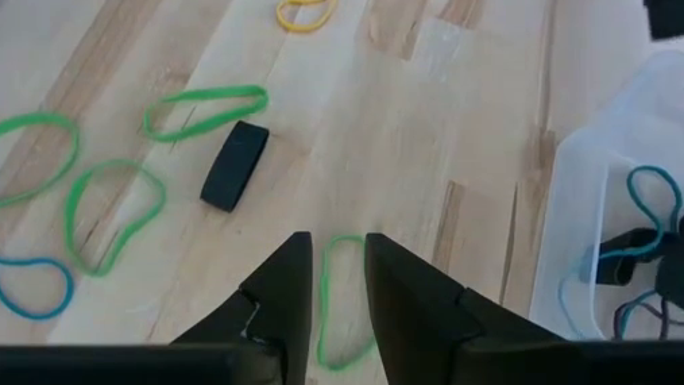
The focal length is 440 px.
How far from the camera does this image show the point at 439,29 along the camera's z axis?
0.329 meters

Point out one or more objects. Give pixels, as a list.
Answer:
- green band (339, 305)

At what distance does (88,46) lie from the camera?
0.874 feet

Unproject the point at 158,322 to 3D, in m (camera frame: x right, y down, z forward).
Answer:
(-0.094, 0.066, 0.219)

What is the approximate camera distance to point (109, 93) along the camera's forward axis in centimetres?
25.8

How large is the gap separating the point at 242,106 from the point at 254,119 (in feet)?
0.040

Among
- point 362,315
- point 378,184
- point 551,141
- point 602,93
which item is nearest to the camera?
point 362,315

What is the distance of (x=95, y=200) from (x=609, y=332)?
30.1 cm

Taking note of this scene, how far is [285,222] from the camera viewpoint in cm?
25.2

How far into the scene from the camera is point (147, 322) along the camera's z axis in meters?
0.218

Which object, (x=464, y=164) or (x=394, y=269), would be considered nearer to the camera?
(x=394, y=269)

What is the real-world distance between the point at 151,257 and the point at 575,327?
0.242m

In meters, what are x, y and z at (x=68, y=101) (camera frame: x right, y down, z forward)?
(-0.165, -0.055, 0.251)

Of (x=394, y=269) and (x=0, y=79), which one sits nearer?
(x=394, y=269)

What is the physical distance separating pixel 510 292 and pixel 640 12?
0.279 meters

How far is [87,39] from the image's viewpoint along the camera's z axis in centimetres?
26.8

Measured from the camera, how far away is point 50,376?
0.111ft

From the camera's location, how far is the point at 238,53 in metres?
0.287
